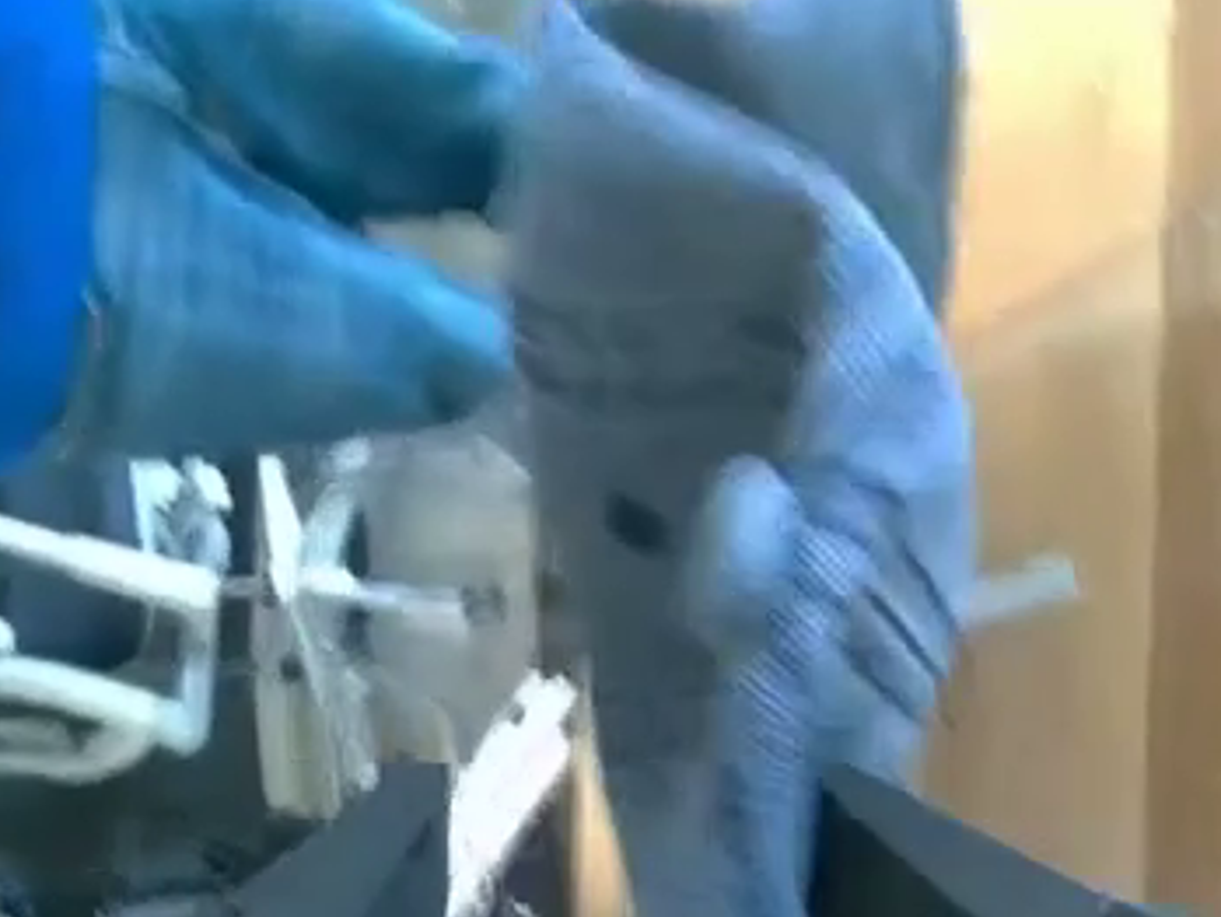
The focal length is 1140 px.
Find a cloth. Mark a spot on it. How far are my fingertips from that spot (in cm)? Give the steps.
Where the fingertips would meet: at (642, 801), depth ≈ 10.9 cm
Cloth: at (736, 134), depth ≈ 10.7 cm
Ahead = object depth - fingertip depth = 10.7 - 10.9 = -0.2 cm
Right of the fingertips ≈ 0.9 cm
Down from the fingertips ≈ -6.3 cm
Total distance = √(ahead² + right² + down²) = √((-0.2)² + 0.9² + (-6.3)²) = 6.4 cm
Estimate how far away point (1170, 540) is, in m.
0.235
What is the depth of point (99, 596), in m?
1.617
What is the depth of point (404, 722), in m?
2.046
